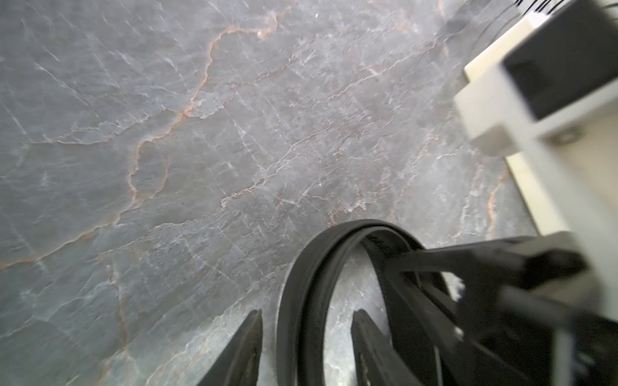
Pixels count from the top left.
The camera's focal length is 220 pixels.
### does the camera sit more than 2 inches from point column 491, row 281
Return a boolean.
true

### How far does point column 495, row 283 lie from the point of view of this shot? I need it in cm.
Depth: 7.6 centimetres.

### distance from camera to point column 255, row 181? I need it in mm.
158 millimetres.

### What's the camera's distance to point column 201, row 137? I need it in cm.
Approximately 15.3 centimetres.

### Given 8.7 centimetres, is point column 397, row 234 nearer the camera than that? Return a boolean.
false

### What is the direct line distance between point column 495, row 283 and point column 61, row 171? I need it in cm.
Around 21.6 centimetres.

